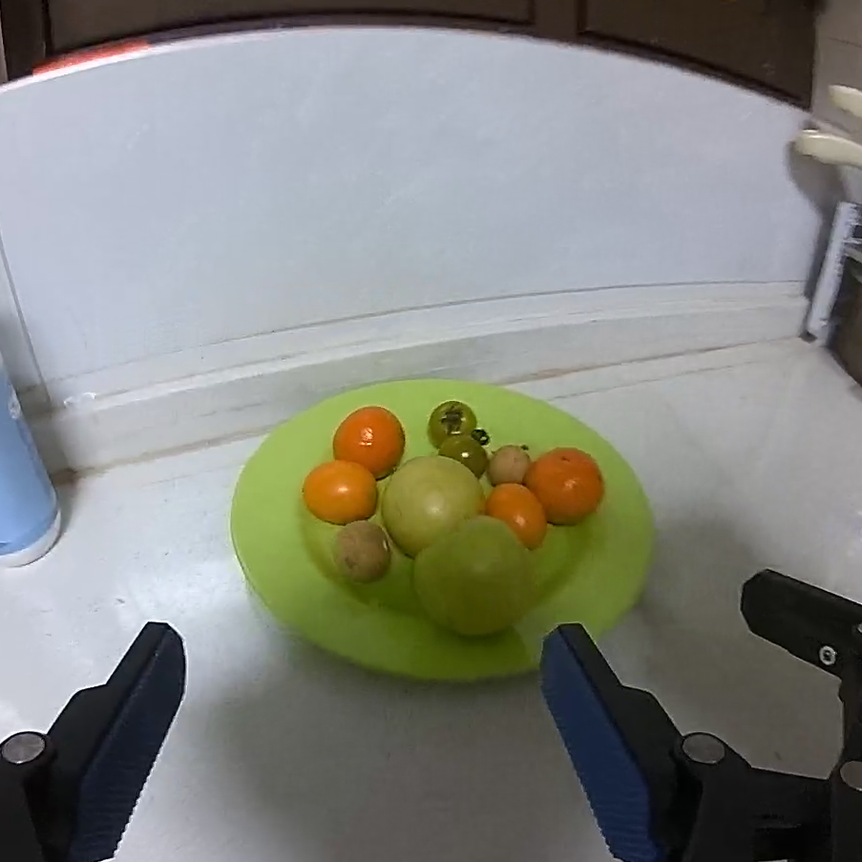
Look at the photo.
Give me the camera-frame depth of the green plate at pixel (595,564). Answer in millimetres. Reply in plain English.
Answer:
The green plate at pixel (595,564) sits 270 mm from the camera.
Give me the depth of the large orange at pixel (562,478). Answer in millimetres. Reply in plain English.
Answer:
The large orange at pixel (562,478) sits 284 mm from the camera.
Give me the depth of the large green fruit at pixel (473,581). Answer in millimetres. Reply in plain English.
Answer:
The large green fruit at pixel (473,581) sits 224 mm from the camera.
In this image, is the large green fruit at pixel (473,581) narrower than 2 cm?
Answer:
Nope.
